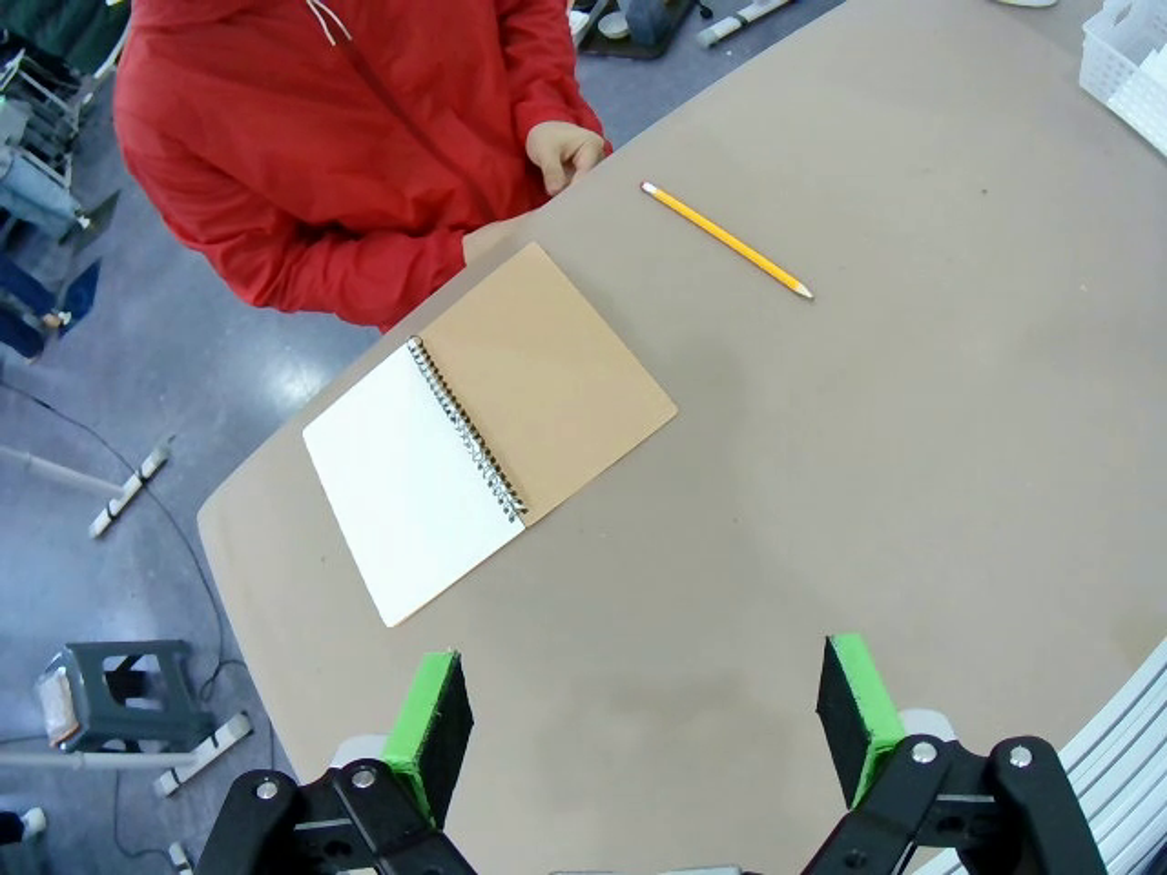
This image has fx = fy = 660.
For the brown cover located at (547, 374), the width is 129 millimetres.
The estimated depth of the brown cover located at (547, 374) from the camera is 512 millimetres.
